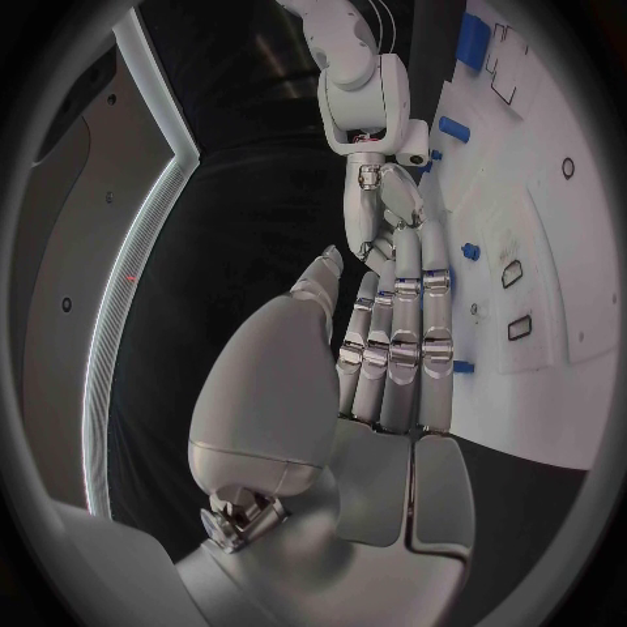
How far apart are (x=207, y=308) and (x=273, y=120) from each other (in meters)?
1.169

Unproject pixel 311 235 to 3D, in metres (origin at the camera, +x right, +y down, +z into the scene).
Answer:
(-0.024, -0.271, 0.734)

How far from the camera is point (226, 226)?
2.728 feet

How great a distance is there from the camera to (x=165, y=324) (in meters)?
0.728

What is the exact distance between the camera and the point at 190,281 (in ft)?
2.545

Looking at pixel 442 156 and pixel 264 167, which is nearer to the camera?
pixel 442 156

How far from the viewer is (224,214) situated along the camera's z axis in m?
0.862

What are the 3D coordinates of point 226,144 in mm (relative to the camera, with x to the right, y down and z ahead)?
(-760, -1144, 1104)

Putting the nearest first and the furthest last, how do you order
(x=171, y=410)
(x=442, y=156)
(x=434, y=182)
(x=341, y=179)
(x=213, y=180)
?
1. (x=442, y=156)
2. (x=434, y=182)
3. (x=171, y=410)
4. (x=341, y=179)
5. (x=213, y=180)

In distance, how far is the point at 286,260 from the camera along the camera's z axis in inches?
28.33

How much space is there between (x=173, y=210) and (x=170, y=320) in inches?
30.96

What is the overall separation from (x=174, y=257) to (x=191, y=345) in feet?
1.674

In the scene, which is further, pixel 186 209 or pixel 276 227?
pixel 186 209

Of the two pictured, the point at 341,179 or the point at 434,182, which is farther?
the point at 341,179

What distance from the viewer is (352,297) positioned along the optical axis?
2.103 feet

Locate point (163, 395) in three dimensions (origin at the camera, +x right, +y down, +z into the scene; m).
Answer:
(-0.744, 0.316, 0.630)

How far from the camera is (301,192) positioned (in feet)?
2.671

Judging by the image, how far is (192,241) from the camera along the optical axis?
2.794 feet

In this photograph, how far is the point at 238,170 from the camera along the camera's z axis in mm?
969

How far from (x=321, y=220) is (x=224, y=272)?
19.46 inches

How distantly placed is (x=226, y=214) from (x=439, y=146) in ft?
3.276

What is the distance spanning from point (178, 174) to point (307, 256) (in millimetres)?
1320

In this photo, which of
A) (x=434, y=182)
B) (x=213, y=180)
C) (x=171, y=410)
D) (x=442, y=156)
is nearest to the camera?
(x=442, y=156)
